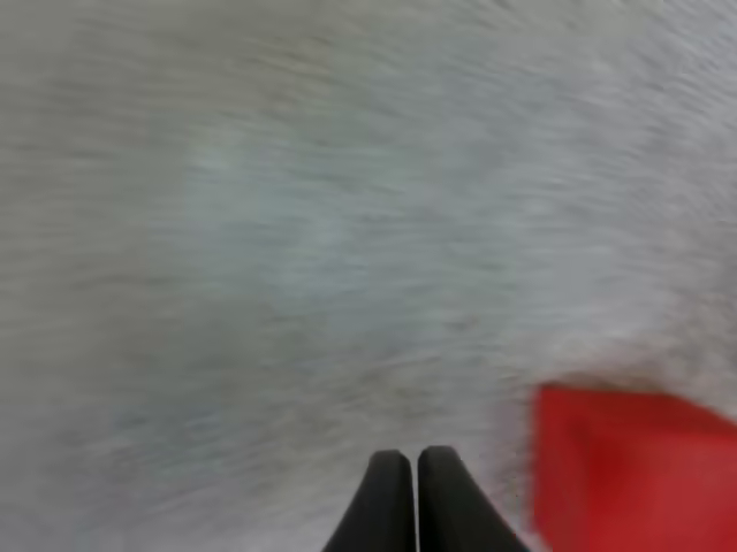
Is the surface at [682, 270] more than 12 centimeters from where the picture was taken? Yes.
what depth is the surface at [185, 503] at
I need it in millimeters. About 170 millimeters.
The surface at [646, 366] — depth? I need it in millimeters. About 175 millimeters.
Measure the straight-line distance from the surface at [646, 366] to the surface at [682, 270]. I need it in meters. About 0.025 meters.
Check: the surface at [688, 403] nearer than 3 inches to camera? No.
